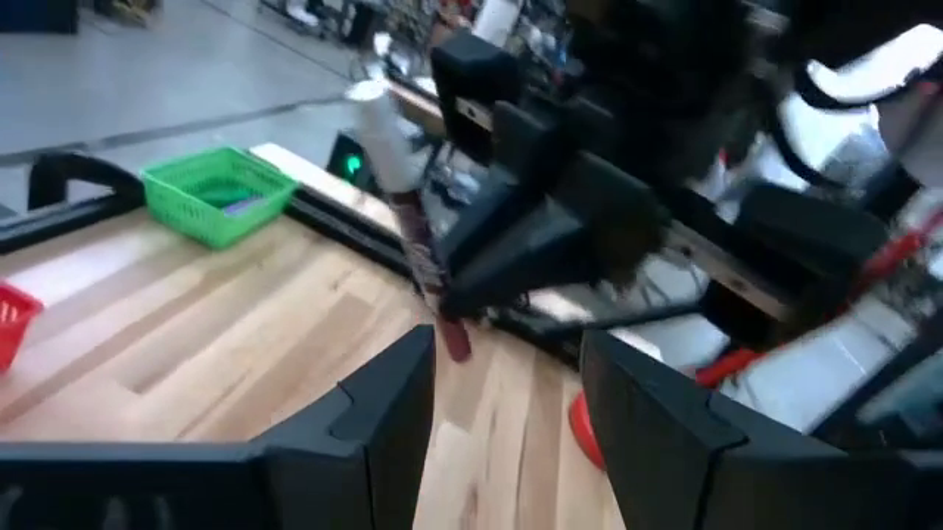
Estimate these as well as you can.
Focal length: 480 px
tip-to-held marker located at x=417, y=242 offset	left 0.028 meters; up 0.013 meters; forward 0.045 meters
